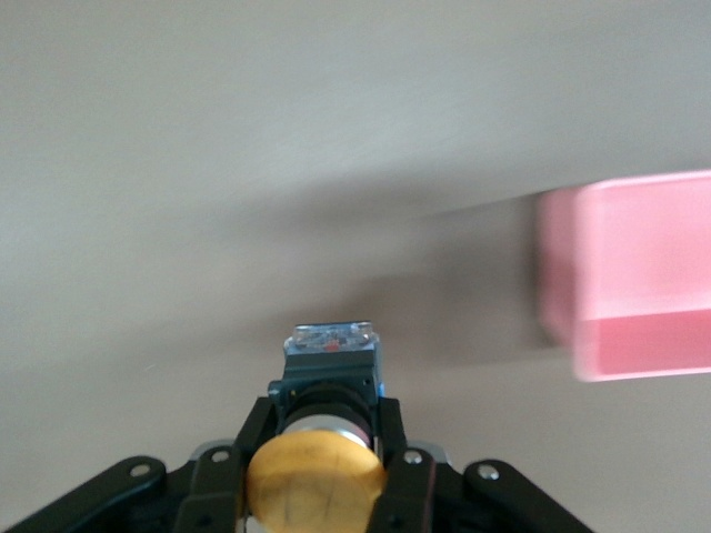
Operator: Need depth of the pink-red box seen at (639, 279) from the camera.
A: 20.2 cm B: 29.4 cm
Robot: B: 29.4 cm
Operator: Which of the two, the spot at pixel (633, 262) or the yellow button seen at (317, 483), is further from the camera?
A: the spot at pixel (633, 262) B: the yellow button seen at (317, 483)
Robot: A: the spot at pixel (633, 262)
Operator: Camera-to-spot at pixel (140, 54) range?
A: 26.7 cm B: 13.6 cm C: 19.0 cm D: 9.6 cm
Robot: A: 26.7 cm
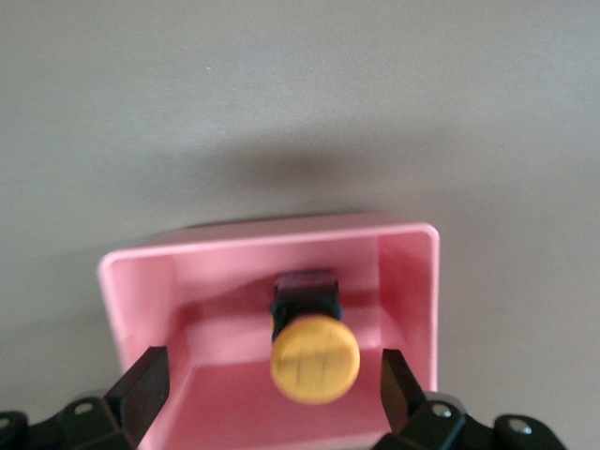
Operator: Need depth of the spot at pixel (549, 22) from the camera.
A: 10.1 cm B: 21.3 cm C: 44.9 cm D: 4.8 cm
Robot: B: 21.3 cm
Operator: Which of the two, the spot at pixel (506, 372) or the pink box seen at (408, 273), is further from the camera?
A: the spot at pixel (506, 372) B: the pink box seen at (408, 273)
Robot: A: the spot at pixel (506, 372)
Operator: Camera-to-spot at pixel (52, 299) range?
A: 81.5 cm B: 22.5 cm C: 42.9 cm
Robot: B: 22.5 cm
